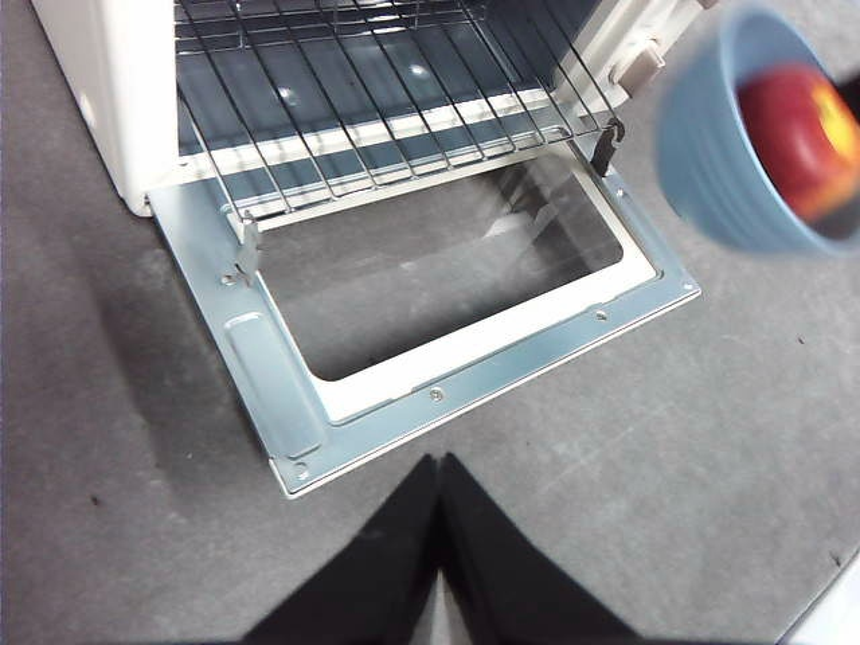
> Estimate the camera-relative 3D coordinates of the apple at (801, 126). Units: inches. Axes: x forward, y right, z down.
10.8, 6.4, -3.5
